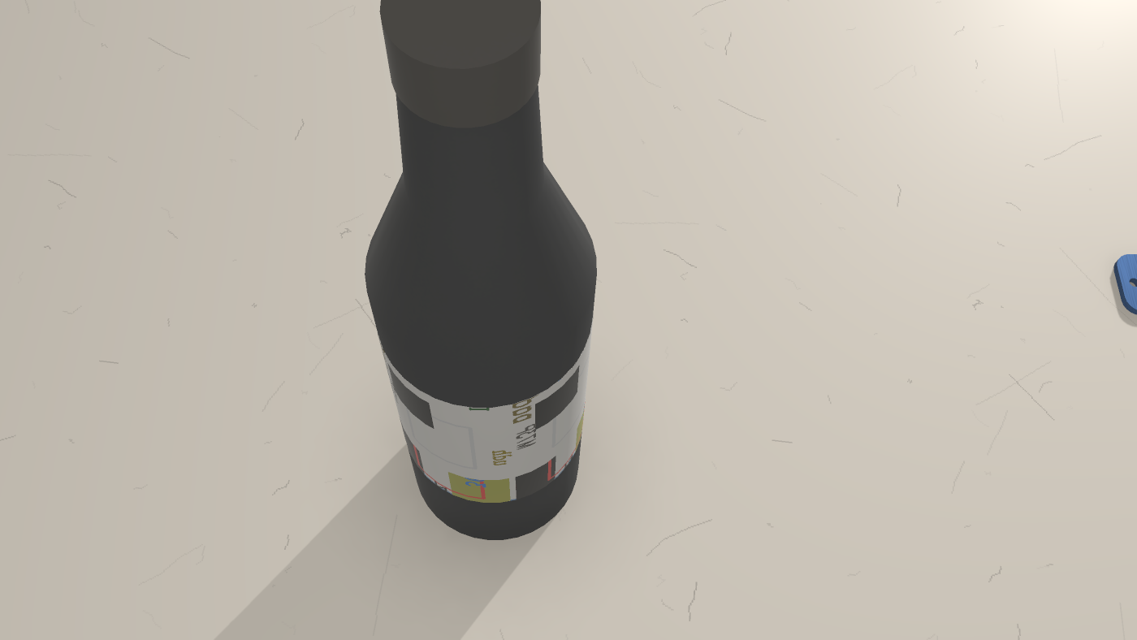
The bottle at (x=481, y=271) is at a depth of 25.7 centimeters.
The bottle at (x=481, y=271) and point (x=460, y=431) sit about 7.1 centimeters from each other.
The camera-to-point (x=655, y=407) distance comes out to 42.5 centimeters.
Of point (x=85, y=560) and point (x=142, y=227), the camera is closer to point (x=85, y=560).
